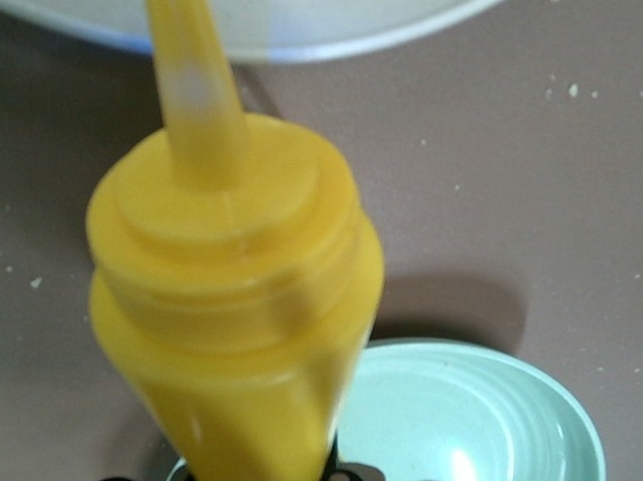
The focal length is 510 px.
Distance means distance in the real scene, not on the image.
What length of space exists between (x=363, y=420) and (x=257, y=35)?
174mm

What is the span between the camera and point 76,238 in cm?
14.6

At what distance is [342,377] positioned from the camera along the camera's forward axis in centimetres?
10.4

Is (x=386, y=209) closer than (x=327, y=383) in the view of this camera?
No

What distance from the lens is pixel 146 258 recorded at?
87mm

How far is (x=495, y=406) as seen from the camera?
0.805 feet

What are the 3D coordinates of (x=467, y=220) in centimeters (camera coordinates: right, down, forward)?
(5.5, -0.8, 19.4)

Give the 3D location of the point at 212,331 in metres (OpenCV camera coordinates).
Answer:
(-0.018, 0.015, 0.083)

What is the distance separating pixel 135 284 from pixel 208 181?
1.02 inches

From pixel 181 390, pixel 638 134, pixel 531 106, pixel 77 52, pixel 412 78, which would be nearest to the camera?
pixel 181 390

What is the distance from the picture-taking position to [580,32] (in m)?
0.163

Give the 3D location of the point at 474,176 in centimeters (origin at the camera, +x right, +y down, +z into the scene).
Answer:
(5.4, -2.3, 18.3)

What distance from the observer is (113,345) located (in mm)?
89

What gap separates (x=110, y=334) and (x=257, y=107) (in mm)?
78

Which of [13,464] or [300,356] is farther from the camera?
[13,464]

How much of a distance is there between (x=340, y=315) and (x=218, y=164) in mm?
38

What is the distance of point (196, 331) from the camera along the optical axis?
83 millimetres

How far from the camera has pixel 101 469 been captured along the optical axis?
0.678 ft

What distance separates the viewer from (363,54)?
0.145 m

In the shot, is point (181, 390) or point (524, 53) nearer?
point (181, 390)

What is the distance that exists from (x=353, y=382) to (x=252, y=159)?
0.438ft

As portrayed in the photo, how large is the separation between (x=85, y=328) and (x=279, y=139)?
9.3 cm

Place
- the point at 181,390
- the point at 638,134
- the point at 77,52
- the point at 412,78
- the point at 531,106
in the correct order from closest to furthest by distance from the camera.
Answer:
the point at 181,390 < the point at 77,52 < the point at 412,78 < the point at 531,106 < the point at 638,134
